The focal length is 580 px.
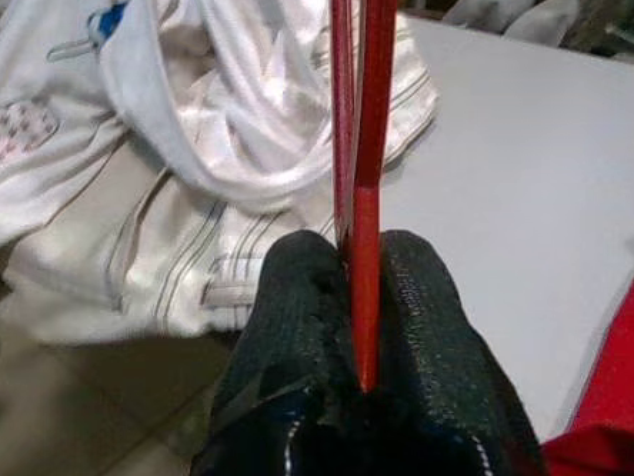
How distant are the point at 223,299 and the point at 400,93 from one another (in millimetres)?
279

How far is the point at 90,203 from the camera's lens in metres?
0.35

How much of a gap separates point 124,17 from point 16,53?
0.08 meters

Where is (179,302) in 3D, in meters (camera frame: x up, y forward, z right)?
(-0.033, 0.288, -0.070)

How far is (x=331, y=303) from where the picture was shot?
0.237 feet

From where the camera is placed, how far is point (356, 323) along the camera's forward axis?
72 mm

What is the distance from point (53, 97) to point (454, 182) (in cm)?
28.9

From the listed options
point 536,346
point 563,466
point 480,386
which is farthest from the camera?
point 536,346

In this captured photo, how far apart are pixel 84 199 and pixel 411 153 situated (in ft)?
0.84

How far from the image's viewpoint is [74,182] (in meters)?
0.36

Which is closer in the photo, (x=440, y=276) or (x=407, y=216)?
(x=440, y=276)

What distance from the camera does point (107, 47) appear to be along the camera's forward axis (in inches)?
13.50

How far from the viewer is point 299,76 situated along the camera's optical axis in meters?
0.36

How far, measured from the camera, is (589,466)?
21.7 cm

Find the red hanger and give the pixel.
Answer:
(361, 96)

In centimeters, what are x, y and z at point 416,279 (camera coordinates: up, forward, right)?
(-0.5, 7.5, 1.3)

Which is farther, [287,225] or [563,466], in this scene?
[287,225]

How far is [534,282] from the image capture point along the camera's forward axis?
33.6 centimetres
